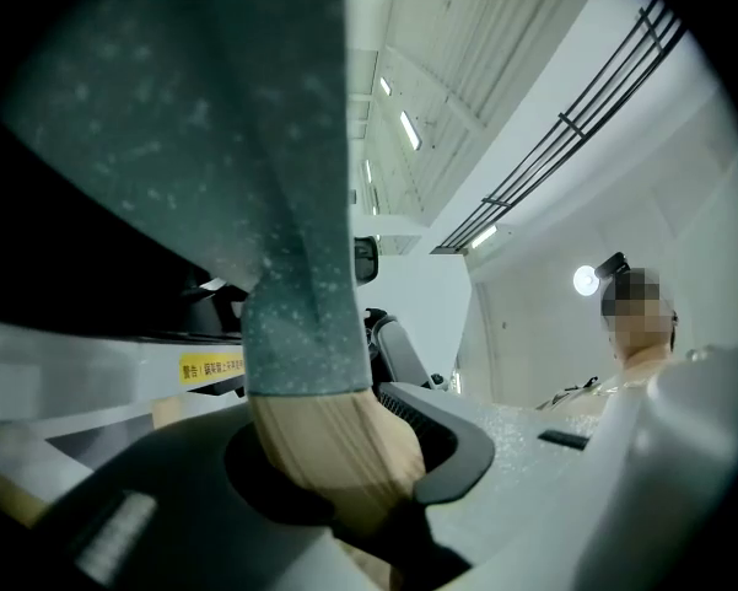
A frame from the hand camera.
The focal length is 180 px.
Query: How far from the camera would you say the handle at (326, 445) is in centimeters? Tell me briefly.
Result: 5.1cm, roughly.
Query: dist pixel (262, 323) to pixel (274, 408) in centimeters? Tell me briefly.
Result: ~3.0cm
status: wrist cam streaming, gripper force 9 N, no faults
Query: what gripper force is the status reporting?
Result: The reported gripper force is 9 N.
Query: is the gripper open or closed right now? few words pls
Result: Closed on something
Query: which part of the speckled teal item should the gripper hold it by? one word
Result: Handle
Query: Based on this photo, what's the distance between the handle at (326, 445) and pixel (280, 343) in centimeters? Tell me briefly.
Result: Roughly 3.9cm.
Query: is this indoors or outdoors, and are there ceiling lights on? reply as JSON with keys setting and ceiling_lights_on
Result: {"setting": "indoors", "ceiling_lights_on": true}
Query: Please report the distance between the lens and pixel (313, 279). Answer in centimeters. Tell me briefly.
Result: About 6.5cm.
